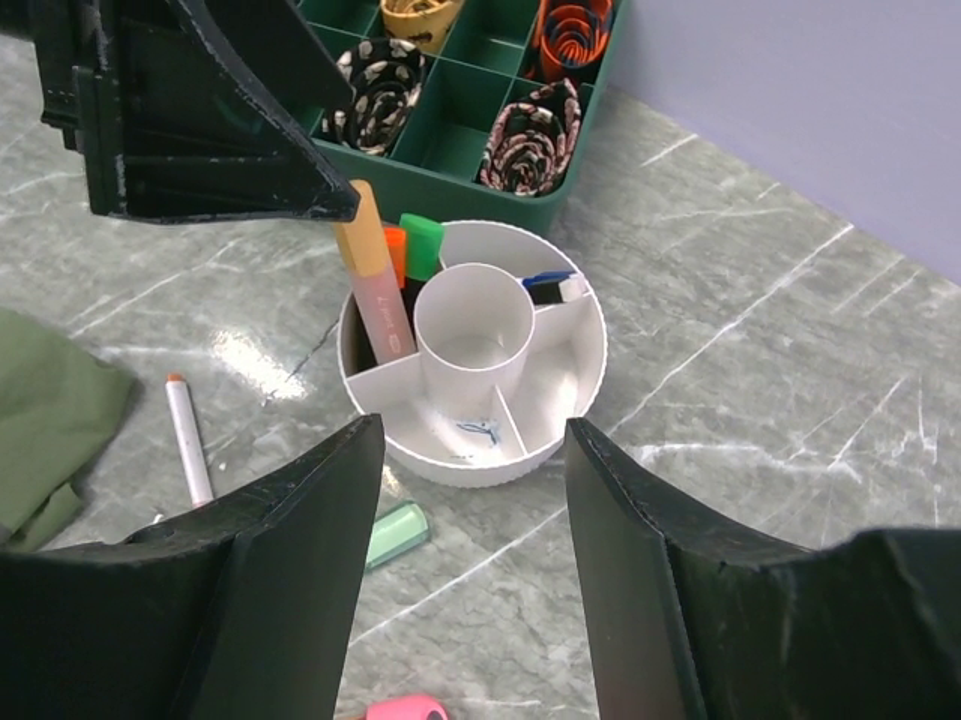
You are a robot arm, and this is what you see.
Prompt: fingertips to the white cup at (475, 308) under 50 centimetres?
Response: yes

